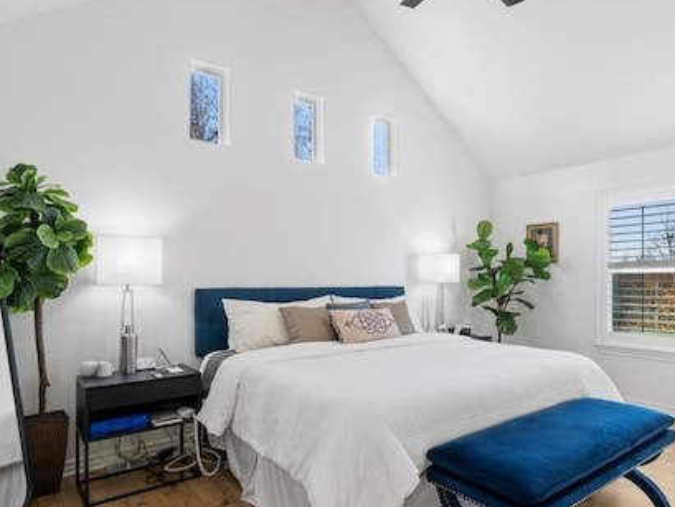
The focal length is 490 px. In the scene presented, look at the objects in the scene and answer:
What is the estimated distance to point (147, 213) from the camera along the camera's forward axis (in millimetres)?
3555

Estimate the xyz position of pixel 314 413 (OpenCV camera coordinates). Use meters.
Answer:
(-0.09, 0.71, 2.14)

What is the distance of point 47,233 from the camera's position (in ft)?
8.92

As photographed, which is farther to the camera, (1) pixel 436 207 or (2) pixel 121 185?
(1) pixel 436 207

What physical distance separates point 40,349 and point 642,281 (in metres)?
4.54

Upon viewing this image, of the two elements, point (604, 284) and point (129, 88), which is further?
point (604, 284)

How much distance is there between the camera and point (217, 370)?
10.3 ft

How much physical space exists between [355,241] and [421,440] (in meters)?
2.75

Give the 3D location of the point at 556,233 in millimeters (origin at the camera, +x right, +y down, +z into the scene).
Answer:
(2248, -204, 4761)

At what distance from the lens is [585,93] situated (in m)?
4.00

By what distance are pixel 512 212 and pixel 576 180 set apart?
0.83 metres

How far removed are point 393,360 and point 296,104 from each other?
100 inches

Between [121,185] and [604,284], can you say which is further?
[604,284]

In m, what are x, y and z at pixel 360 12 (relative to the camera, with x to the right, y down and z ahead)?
(0.25, -2.21, 4.73)

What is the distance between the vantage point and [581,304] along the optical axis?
449 cm

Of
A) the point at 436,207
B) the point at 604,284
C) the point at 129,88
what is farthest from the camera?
the point at 436,207

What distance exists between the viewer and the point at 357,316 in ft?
11.6

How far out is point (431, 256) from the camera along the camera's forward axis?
4761 mm

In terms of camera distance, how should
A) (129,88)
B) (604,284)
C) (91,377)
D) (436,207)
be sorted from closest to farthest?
(91,377) < (129,88) < (604,284) < (436,207)

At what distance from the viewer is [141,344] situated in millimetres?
3461

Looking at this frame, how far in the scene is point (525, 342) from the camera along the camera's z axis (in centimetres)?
501

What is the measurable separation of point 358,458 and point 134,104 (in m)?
2.84

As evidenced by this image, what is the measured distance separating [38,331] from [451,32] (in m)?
3.78
